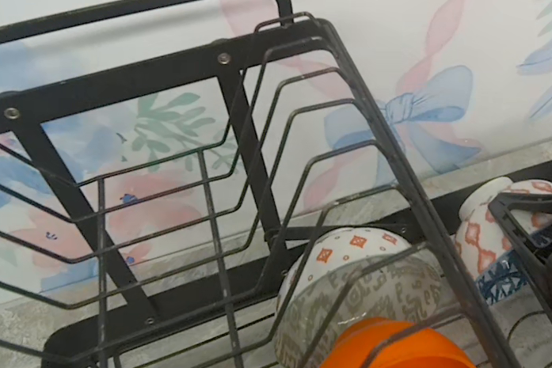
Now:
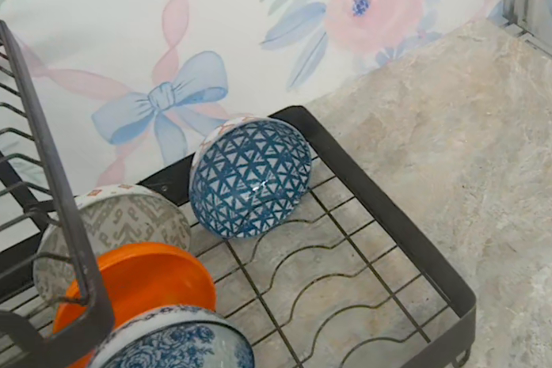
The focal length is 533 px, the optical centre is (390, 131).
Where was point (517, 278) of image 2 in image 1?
out of view
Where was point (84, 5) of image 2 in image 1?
out of view
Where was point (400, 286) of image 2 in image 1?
out of view
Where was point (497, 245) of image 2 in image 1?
out of view
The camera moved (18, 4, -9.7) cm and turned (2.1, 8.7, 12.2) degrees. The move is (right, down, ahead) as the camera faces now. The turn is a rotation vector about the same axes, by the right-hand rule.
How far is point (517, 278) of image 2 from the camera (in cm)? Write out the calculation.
Same point in image 1: out of view, so can't triangulate
Depth: about 47.9 cm
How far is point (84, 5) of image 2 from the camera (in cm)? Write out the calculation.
Same point in image 1: out of view, so can't triangulate
Depth: about 49.1 cm
